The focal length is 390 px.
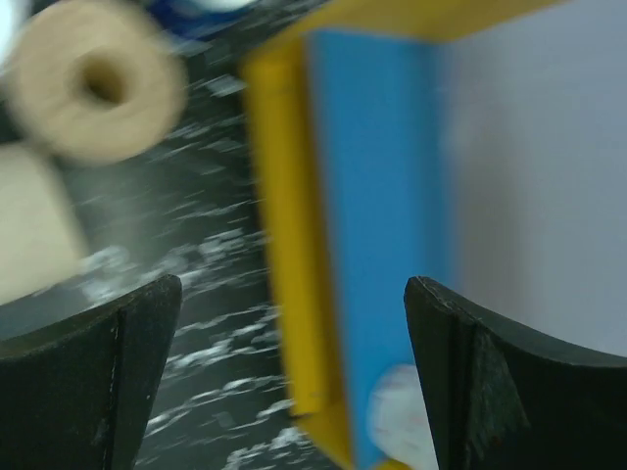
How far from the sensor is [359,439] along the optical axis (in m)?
0.436

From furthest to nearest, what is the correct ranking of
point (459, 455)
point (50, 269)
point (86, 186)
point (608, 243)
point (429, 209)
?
point (608, 243), point (429, 209), point (86, 186), point (50, 269), point (459, 455)

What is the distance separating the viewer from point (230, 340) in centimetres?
48.2

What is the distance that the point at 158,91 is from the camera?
0.303 metres

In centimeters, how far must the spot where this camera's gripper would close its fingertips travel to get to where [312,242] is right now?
37.9

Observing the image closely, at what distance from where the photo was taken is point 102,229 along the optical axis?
38.3 cm

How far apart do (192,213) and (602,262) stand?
1.742 feet

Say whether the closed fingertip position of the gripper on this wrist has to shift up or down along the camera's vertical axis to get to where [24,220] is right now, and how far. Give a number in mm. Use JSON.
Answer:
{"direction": "up", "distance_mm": 29}

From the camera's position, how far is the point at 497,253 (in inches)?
24.36

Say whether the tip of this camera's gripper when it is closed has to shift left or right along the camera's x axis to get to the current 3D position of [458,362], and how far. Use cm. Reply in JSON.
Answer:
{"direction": "right", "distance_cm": 4.4}

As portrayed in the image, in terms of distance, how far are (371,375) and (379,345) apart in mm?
35

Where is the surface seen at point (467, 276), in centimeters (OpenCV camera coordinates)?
(26.7, 6.6, 66.7)

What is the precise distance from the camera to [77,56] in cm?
26.9

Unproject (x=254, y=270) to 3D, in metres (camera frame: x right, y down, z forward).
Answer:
(-0.077, 0.041, 0.492)

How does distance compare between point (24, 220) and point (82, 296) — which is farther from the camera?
point (82, 296)

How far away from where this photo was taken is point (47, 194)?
271 millimetres

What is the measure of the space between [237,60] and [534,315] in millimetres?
560

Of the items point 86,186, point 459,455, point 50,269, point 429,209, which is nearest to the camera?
point 459,455

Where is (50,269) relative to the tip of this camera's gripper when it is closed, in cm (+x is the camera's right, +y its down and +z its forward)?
(-18.9, 0.7, 13.6)

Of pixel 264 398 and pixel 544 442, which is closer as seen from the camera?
pixel 544 442

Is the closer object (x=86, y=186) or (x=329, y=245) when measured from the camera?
(x=86, y=186)

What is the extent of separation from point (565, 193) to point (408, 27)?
0.325 m

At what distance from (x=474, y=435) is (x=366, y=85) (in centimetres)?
35.6

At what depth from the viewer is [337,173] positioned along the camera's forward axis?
0.373 metres

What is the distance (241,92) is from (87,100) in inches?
8.29

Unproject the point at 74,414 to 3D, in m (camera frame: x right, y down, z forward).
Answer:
(-0.051, 0.038, 0.082)

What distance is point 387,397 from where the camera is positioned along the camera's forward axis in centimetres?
43.0
